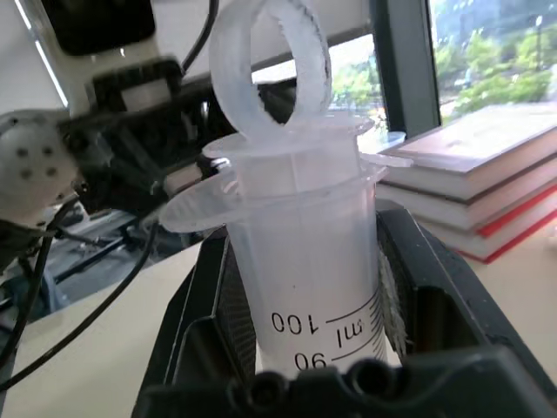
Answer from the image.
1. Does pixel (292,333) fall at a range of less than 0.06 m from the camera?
No
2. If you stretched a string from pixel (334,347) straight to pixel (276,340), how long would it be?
Going straight from pixel (334,347) to pixel (276,340) covers 0.013 m.
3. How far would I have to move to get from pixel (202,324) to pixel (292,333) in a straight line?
Pixel (202,324) and pixel (292,333) sit about 0.023 m from each other.
